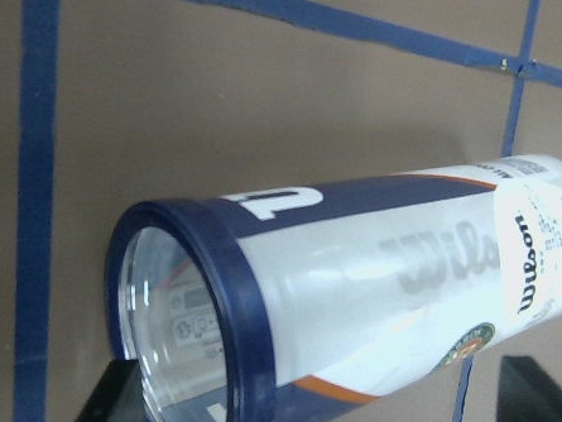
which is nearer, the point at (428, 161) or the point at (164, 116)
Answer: The nearer one is the point at (164, 116).
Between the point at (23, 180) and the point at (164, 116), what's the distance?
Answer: Around 4.8 centimeters.
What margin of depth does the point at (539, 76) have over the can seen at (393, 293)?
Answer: The point at (539, 76) is farther by 16.1 centimeters.
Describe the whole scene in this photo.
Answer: A clear plastic Wilson tube with a dark blue rim lies on its side on a brown surface marked with lines of blue tape. Its open end faces the lower left, and no balls can be seen inside. Dark, blurry gripper tips show at the lower left and lower right edges.
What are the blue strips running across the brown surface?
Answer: They look like lines of blue tape.
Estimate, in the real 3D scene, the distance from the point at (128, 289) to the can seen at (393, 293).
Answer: It comes to 8.1 centimeters.
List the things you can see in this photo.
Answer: A clear Wilson tube, a brown surface, blue tape lines and two dark gripper tips are in view.
